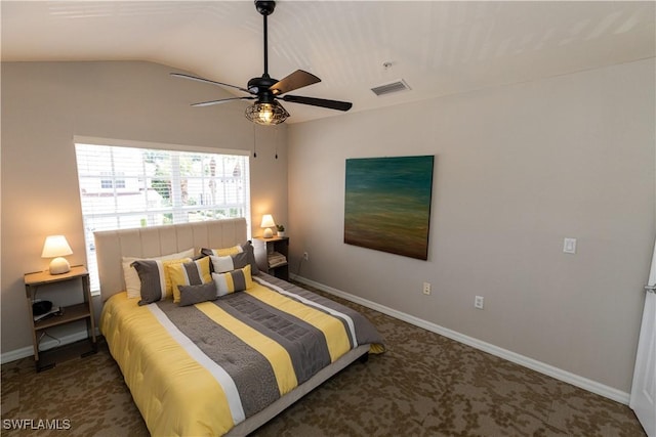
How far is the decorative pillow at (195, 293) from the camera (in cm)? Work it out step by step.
Endpoints: (179, 296), (216, 290)
Real size: about 35.7 cm
Size in pixels = sqrt((216 - 179)^2 + (296 - 290)^2) = 37 px
Focal length: about 300 px
Distance = focal length * real size / size in pixels = 300 * 35.7 / 37 = 289.5 cm
